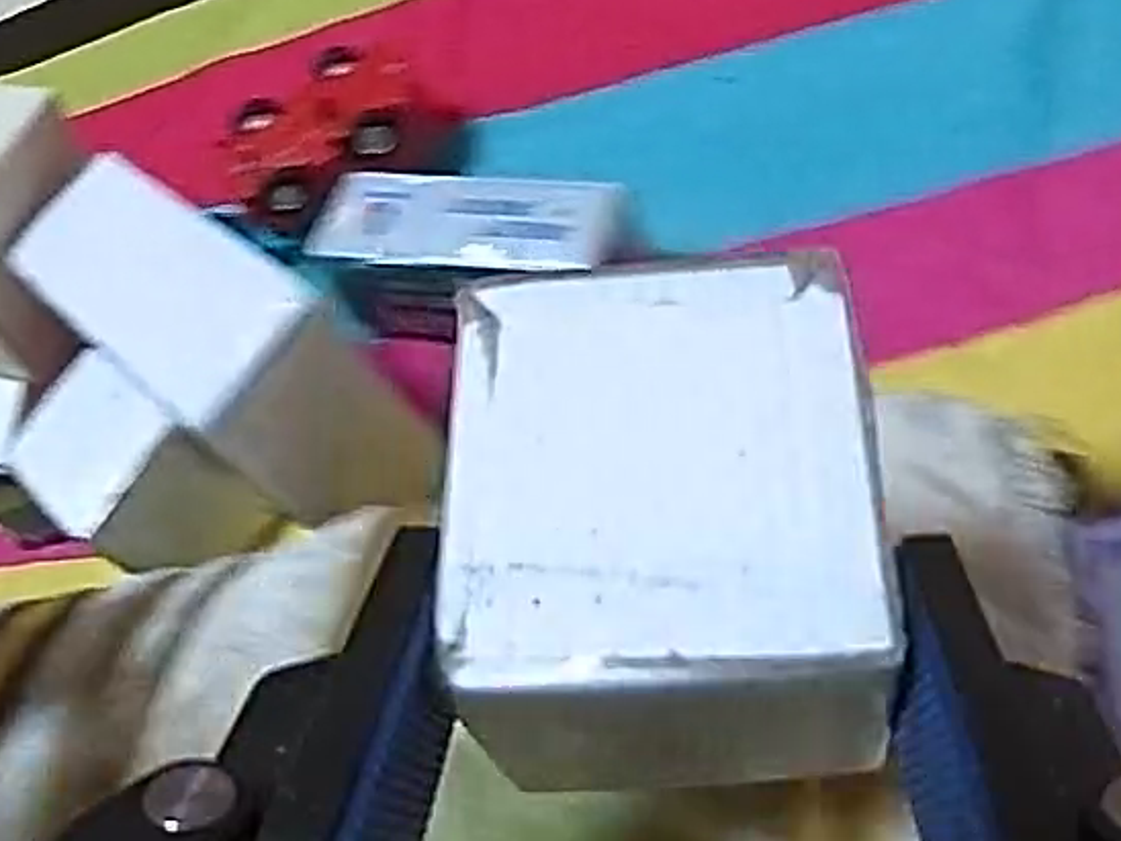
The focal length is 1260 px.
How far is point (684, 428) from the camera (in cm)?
11.2
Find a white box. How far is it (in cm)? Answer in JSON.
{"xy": [657, 514], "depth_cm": 10.6}
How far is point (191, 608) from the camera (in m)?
0.195
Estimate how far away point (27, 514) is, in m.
0.268
